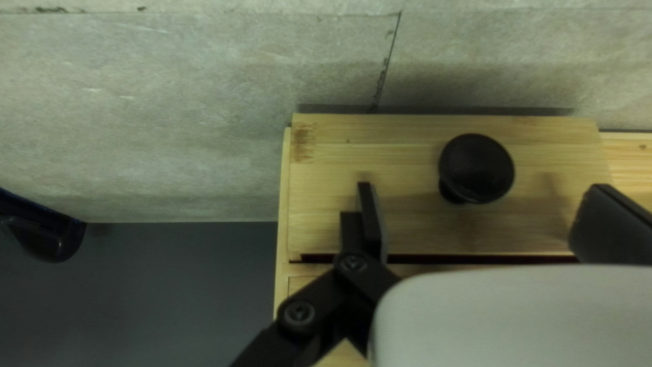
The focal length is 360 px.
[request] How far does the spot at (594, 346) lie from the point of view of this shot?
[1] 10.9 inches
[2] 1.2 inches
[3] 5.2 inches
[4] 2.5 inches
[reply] 4
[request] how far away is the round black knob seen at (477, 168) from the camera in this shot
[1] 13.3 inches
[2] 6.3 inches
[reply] 2
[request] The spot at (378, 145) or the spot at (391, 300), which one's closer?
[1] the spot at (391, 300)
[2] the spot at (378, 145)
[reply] 1
